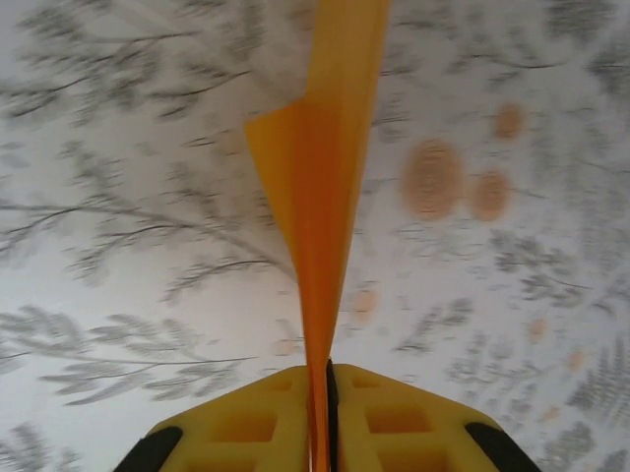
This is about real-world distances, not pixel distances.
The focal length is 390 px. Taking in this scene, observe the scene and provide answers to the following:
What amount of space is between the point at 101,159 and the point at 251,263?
64 millimetres

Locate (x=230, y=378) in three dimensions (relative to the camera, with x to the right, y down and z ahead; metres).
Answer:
(-0.037, 0.060, 0.162)

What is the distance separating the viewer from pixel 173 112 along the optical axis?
0.429 ft

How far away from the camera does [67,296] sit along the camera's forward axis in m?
0.13

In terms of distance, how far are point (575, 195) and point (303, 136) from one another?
0.18 m

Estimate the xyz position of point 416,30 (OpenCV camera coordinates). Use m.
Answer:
(0.042, -0.088, 0.163)

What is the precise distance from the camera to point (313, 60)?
0.15 meters

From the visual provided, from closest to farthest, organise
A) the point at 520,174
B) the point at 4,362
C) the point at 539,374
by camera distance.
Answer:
the point at 4,362 < the point at 520,174 < the point at 539,374

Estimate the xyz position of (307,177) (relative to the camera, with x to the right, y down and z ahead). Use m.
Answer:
(-0.004, -0.024, 0.156)

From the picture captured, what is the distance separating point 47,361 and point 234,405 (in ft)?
0.33

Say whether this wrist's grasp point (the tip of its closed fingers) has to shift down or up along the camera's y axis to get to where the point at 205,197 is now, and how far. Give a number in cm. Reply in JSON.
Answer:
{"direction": "up", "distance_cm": 5.0}

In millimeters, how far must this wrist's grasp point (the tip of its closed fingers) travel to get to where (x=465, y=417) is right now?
38

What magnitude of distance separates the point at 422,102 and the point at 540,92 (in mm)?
79

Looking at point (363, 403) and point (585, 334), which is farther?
point (585, 334)

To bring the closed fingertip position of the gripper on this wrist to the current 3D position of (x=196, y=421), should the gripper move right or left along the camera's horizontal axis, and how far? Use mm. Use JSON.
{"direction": "left", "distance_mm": 22}

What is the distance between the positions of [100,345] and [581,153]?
267mm

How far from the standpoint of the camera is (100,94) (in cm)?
12.1

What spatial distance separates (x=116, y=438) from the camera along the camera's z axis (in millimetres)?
147

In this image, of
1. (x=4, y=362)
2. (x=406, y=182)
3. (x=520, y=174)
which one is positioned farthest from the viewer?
(x=520, y=174)

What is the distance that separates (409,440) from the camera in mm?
59

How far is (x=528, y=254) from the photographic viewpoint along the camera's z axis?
0.741 feet

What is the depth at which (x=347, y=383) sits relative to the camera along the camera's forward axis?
0.258ft

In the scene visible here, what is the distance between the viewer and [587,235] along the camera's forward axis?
247 millimetres

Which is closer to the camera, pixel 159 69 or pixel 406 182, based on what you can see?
pixel 159 69

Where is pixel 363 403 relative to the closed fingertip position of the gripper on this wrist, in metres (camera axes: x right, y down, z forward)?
(0.007, -0.005, -0.024)

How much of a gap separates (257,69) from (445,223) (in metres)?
0.12

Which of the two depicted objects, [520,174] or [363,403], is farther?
[520,174]
